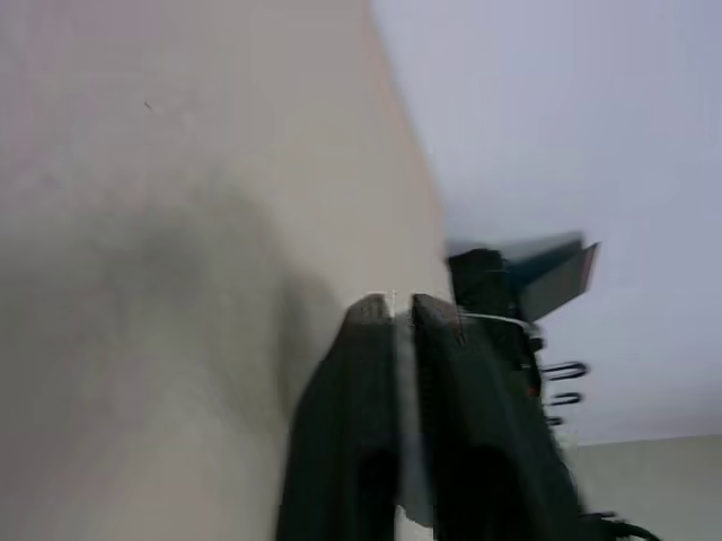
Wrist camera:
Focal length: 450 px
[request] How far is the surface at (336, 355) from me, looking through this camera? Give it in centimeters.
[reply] Approximately 7.3 cm.
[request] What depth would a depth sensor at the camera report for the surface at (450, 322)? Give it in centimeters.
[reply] Approximately 7.7 cm.
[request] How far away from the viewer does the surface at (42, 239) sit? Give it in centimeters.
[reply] Approximately 7.5 cm.
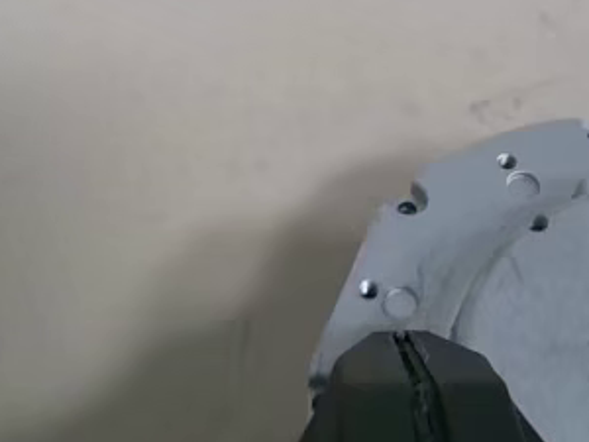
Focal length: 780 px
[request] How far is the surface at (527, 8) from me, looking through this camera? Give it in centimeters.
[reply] Approximately 19.7 cm.
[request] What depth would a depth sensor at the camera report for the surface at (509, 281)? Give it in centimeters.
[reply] Approximately 10.2 cm.
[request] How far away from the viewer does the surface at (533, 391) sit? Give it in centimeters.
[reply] Approximately 9.3 cm.
